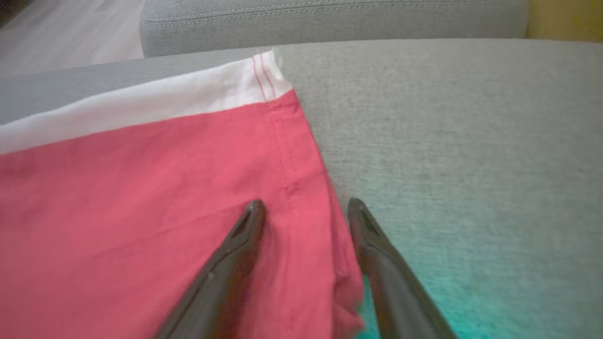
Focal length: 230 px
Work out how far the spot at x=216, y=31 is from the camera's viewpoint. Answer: It's about 32.0 cm away.
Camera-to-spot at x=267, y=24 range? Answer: The camera is 30.3 cm from the spot at x=267, y=24.
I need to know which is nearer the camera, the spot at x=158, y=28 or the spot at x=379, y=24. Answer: the spot at x=379, y=24
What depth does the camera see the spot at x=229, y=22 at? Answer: That's 31.0 cm.
